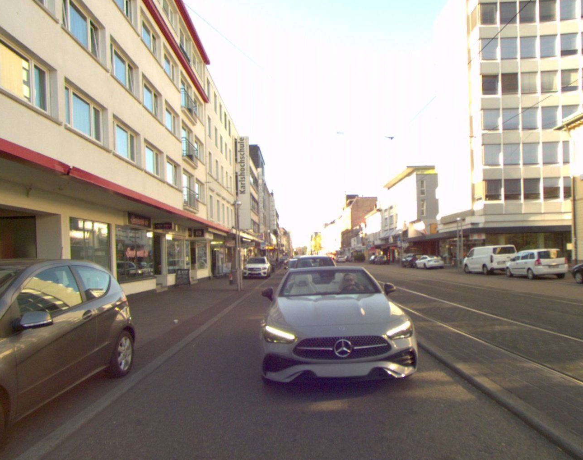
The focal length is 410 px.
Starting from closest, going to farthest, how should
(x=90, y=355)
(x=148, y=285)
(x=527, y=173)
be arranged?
(x=90, y=355) < (x=148, y=285) < (x=527, y=173)

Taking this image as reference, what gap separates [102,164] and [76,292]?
34.2 ft

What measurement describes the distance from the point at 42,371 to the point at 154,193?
631 inches

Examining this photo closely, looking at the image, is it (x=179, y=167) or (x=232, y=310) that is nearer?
(x=232, y=310)

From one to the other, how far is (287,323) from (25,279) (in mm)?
2767

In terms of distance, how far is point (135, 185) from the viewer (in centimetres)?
1687

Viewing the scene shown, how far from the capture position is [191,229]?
2468 cm

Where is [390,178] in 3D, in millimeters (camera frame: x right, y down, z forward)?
(17812, -8890, 72812)

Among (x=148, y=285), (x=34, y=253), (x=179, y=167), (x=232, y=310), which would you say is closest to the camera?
(x=34, y=253)

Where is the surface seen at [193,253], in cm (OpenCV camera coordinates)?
(-613, 157, 2639)

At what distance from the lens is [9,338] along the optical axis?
349 cm

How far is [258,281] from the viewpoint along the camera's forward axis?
1089 inches

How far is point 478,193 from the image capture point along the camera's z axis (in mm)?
38679

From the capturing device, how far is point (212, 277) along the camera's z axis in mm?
29818

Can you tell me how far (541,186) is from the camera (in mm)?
36581

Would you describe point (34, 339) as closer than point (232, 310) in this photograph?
Yes

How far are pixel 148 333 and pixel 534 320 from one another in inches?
341

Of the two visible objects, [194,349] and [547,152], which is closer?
[194,349]

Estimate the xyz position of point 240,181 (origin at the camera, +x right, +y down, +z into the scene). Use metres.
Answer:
(-5.28, -4.99, 44.67)

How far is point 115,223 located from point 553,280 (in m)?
20.9

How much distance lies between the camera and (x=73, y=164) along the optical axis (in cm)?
1240

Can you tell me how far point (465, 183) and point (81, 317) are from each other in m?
40.9

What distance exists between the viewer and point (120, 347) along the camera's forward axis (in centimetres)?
539
